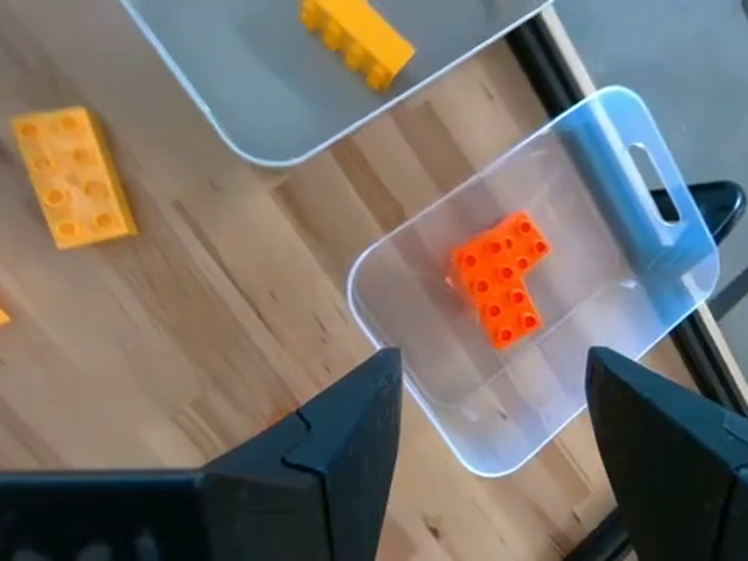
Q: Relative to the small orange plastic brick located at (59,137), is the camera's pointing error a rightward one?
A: Yes.
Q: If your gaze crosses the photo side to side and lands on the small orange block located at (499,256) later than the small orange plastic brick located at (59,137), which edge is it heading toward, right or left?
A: Right.
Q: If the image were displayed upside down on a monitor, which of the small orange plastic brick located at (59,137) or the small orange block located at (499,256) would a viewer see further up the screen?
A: The small orange block.
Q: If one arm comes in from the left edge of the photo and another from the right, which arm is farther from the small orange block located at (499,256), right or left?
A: Left.
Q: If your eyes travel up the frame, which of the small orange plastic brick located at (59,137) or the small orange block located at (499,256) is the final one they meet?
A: The small orange plastic brick.
